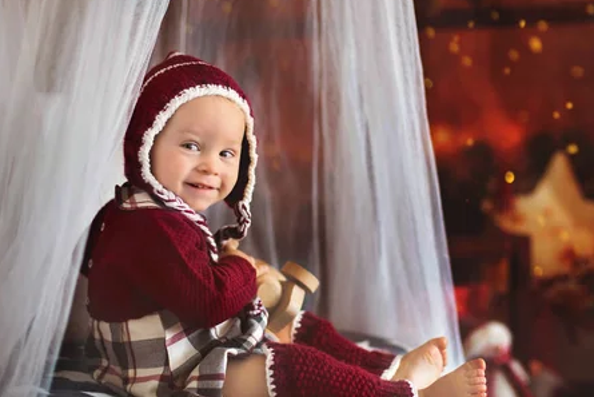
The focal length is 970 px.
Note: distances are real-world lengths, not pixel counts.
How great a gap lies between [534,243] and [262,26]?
1.48 meters

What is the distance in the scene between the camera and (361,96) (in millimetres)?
1790

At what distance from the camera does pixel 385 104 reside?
5.60 feet

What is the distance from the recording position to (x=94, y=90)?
4.28 ft

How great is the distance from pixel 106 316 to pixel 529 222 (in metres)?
1.88

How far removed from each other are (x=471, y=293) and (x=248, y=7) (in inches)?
54.4

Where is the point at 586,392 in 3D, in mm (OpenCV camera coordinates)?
(852, 570, 2826)

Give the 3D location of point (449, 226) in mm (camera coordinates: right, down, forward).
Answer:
(460, 85, 2929)

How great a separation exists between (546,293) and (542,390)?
32 cm

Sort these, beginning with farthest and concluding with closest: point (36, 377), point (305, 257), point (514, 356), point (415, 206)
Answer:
point (514, 356) → point (305, 257) → point (415, 206) → point (36, 377)

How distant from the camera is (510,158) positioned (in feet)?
9.88

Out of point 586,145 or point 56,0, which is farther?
point 586,145

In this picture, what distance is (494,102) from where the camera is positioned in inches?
120

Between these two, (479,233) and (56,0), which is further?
(479,233)

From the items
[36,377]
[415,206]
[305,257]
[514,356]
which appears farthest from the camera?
[514,356]

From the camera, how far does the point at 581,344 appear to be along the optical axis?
9.63ft

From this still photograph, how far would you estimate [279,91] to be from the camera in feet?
6.43

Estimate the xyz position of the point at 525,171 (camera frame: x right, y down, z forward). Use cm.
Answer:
(71, -8, 300)

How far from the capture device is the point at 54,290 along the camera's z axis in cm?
131

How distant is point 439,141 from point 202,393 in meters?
1.82

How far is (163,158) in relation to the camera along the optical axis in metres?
1.44

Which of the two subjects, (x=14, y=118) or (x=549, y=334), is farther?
(x=549, y=334)

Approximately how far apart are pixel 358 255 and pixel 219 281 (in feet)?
1.94
